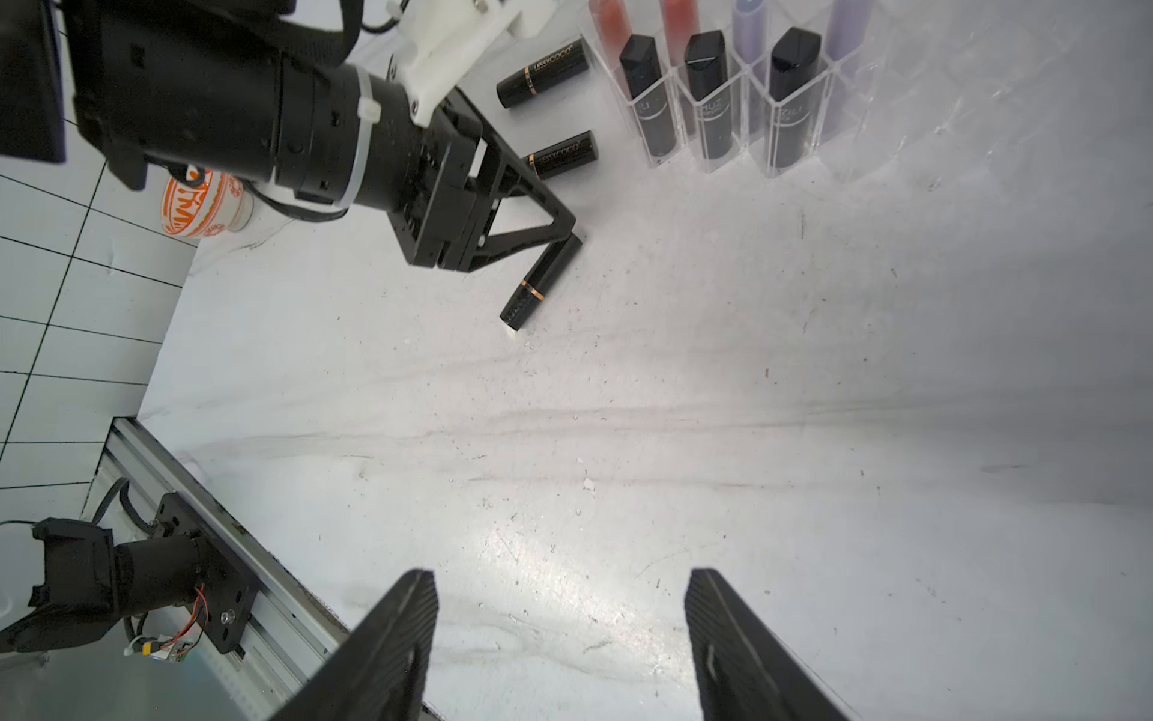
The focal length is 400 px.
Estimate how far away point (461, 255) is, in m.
0.21
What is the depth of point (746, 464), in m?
0.23
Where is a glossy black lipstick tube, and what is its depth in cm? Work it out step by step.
Pixel: (562, 63)
Edge pixels: (498, 98), (585, 52)
Span in the image = √((585 − 498)² + (98 − 52)²) = 98 px
Actual span ≈ 7.9 cm
Distance from the camera = focal length × actual span / span in the image = 400 × 7.9 / 98 = 32.2 cm
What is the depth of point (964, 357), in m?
0.20
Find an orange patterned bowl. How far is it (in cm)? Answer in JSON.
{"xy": [210, 208], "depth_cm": 47.3}
